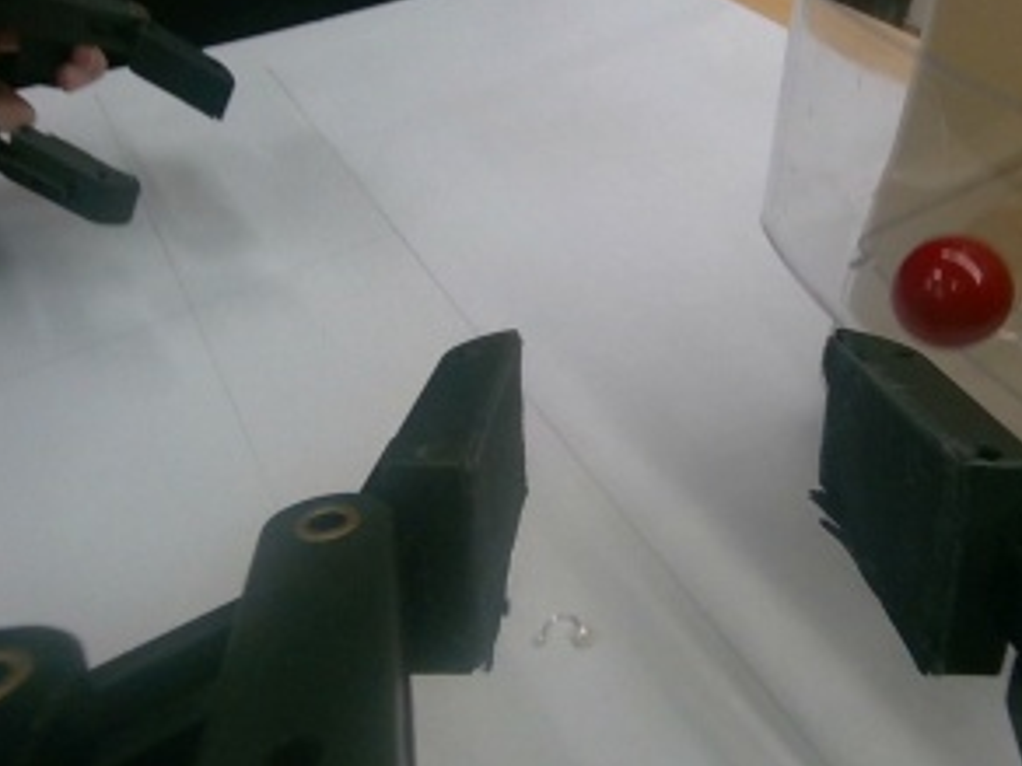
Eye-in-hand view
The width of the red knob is 16 millimetres.
